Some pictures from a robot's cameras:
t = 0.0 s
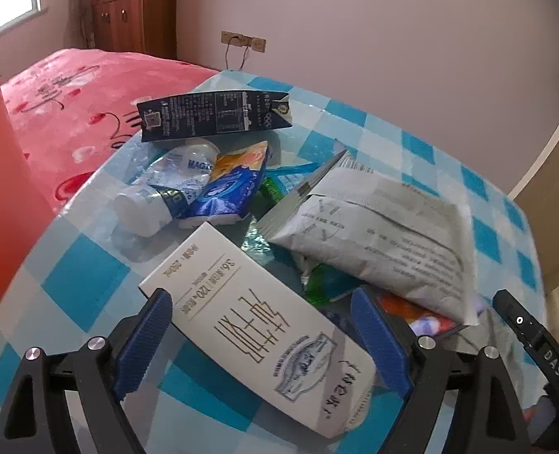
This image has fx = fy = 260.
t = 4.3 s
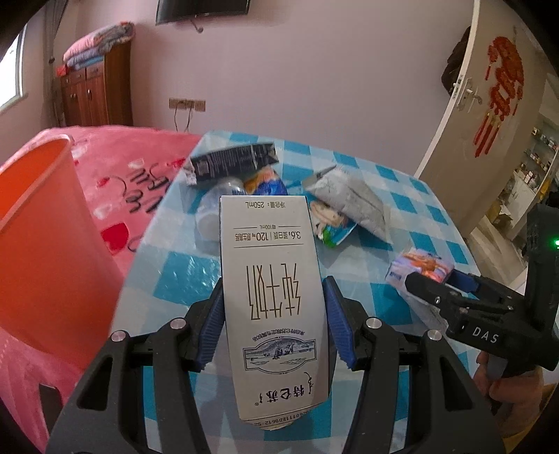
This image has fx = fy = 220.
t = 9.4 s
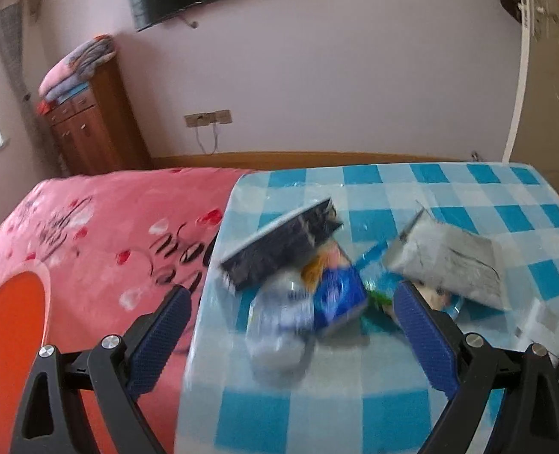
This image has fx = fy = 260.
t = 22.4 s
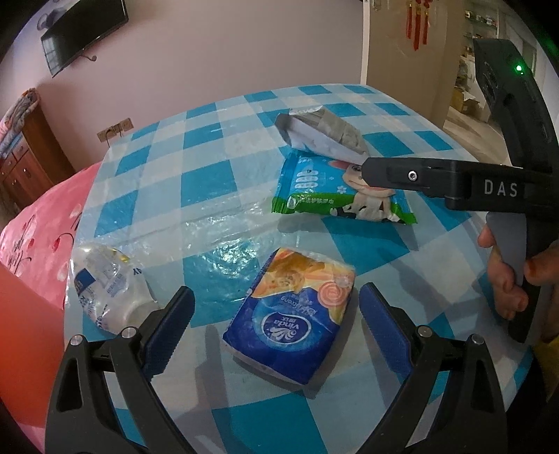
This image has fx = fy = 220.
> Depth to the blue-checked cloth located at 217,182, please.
It's roughly 0.200m from the lens.
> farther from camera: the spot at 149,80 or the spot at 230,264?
The spot at 149,80 is farther.
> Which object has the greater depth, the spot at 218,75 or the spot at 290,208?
It's the spot at 218,75.
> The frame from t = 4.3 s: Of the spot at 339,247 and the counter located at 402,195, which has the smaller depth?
The spot at 339,247 is nearer the lens.
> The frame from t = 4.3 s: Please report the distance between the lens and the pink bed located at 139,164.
The camera is 0.472m from the pink bed located at 139,164.
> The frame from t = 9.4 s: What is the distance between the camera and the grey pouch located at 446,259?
Roughly 0.193m from the viewpoint.
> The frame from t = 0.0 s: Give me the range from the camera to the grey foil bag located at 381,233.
Maybe 0.127m.
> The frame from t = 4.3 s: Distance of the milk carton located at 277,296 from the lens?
Roughly 0.105m from the viewpoint.
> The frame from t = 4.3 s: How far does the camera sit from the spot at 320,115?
That's 1.253m.
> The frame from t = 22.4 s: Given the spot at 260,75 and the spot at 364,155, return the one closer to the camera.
The spot at 364,155 is closer.
